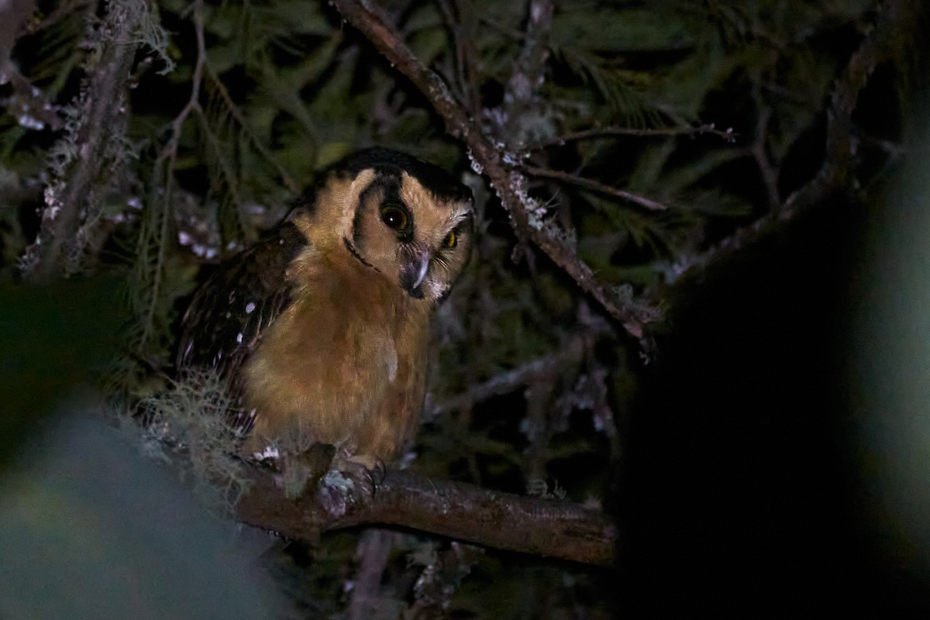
1. How far is the owl near x=336, y=310 from where the picture was taken (cm)? A rough figure will do. Leave out the unit.
88
2. How far is point x=437, y=261 from where the picture was taken (cm)? A rough figure will do. Leave out the unit.
94
3. Kindly provide the distance between point x=421, y=182 and the owl near x=336, y=310. In cm, please. A rough figure will do. Leave out the unit.
10
4. How far apart, point to point, are point x=437, y=261 and point x=12, y=218 (cm)? A rough figure will do. Leave out the unit.
26
5. Depth to point x=309, y=347, please. In cm, please. A rough figure will do. Leave out the unit.
87
6. From where this photo was taken, how far away is point x=12, y=218 (cm)? A rough figure will do. Leave out the unit.
90
7. What depth does the camera see point x=421, y=182 at (cm)? A rough figure will do. Leave out the unit.
92
